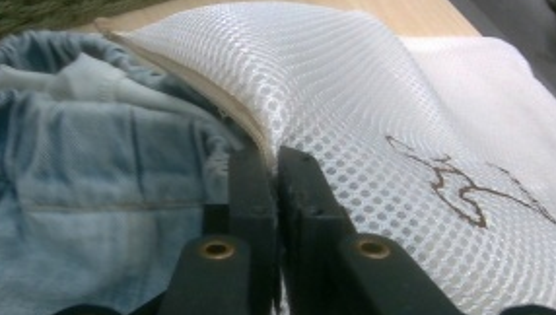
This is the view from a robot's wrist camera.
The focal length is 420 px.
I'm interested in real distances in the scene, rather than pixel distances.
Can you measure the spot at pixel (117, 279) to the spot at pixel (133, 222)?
2.6 cm
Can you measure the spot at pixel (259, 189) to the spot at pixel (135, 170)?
10.4 cm
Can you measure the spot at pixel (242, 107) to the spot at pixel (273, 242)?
5.7 cm
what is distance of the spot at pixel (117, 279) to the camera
17.8 cm
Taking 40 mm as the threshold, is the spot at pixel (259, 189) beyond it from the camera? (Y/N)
Y
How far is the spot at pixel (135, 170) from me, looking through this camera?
17.5 cm
